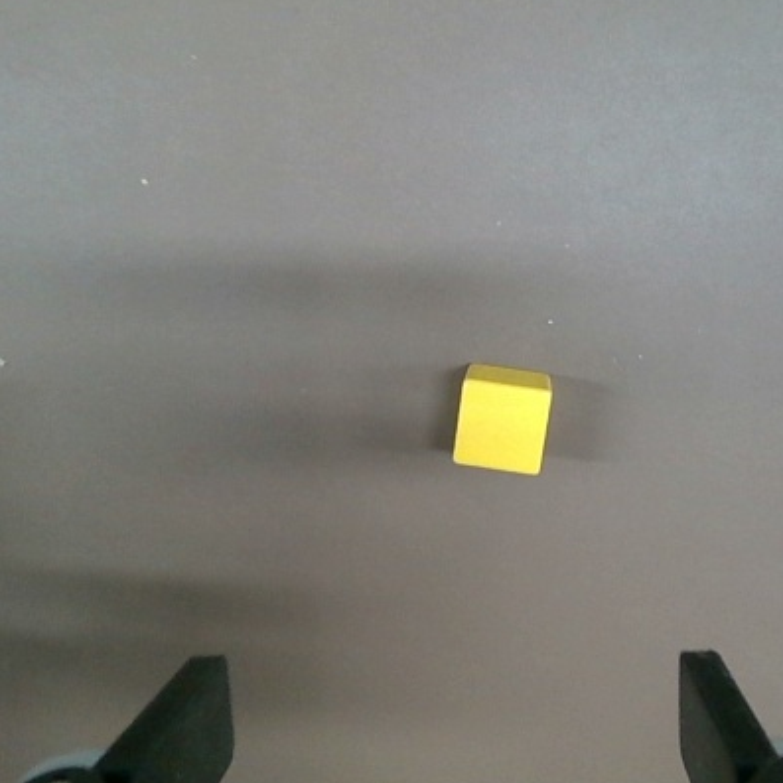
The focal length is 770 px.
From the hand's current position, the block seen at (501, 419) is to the right.
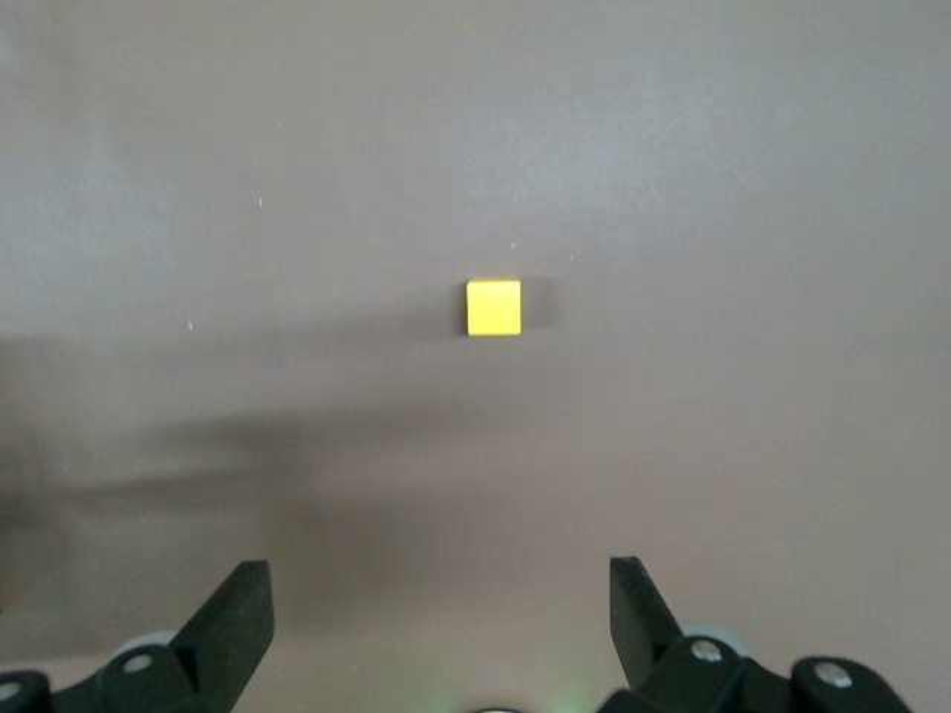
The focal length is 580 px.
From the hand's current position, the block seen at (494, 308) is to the right.
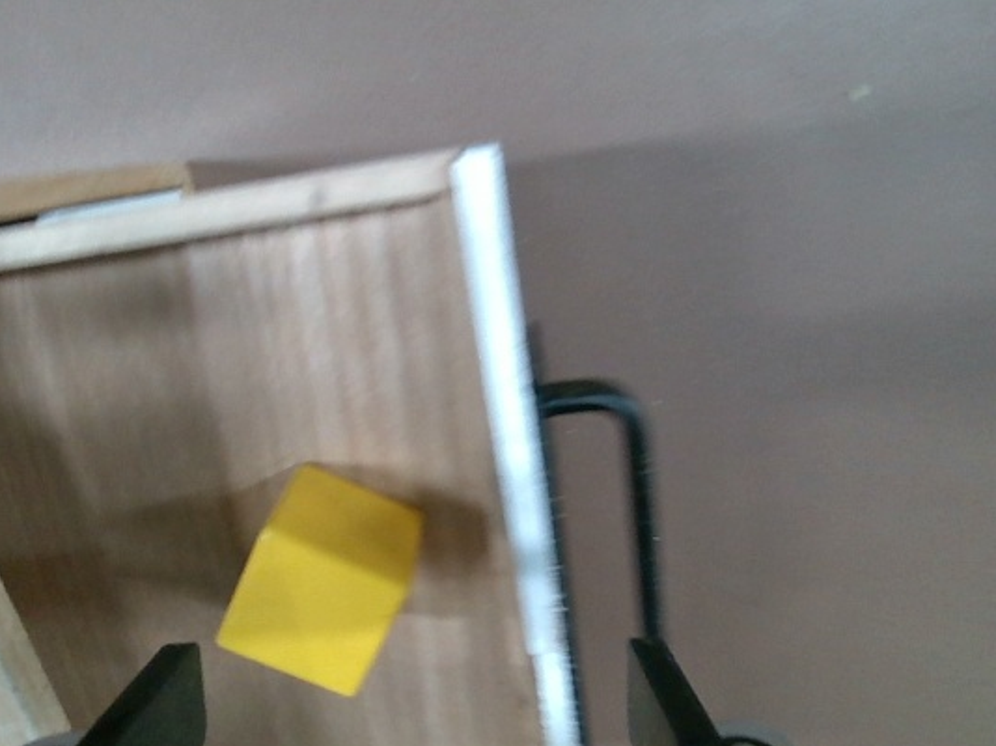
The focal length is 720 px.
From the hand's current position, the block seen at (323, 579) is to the left.
